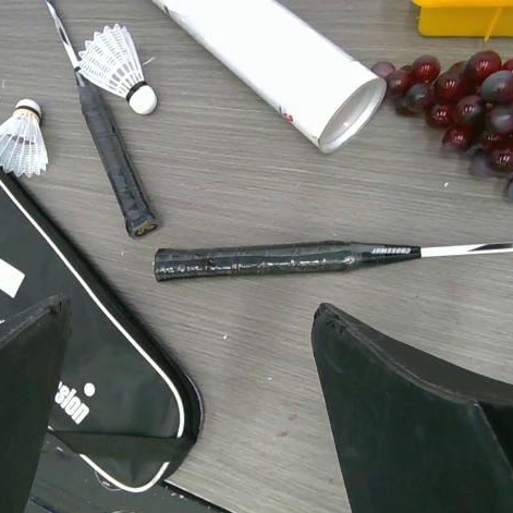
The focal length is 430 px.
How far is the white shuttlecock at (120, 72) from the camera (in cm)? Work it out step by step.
Actual size ≈ 4.8 cm
Endpoints: (95, 83), (140, 64)
Size in pixels = √((140 - 95)² + (83 - 64)²) = 49 px
Depth = focal length × actual size / size in pixels = 430 × 4.8 / 49 = 42.1 cm
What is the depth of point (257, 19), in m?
0.34
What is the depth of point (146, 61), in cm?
44.0
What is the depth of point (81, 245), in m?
0.42
